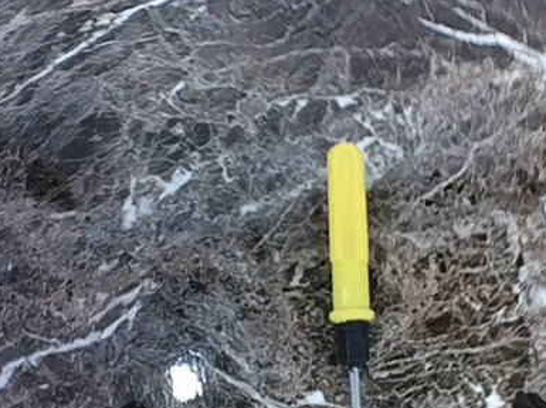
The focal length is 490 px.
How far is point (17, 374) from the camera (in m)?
0.204
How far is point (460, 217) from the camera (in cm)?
22.1
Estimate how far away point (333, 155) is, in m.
0.221
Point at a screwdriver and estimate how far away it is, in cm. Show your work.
Pixel: (352, 316)
Endpoints: (332, 310), (370, 310)
Size in the image = 370 - 332 = 38 px
True size ~ 1.6 cm
Distance from the camera = focal length * true size / size in the image = 490 * 1.6 / 38 = 20.6 cm
